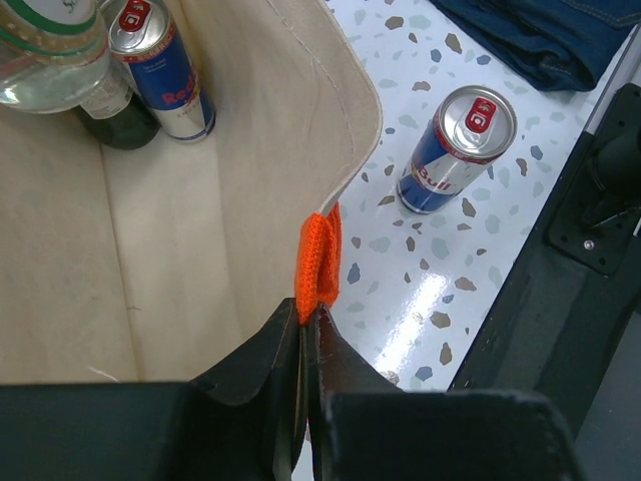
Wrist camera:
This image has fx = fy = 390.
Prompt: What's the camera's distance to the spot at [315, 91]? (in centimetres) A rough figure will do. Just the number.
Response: 17

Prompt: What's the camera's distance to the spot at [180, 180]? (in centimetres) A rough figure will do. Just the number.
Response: 37

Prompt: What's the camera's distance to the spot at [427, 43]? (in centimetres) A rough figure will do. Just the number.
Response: 41

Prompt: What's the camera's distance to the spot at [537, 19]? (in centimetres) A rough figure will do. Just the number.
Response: 39

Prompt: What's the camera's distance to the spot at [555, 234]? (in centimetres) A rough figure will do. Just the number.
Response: 37

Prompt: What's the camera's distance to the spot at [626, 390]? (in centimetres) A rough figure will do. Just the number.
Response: 35

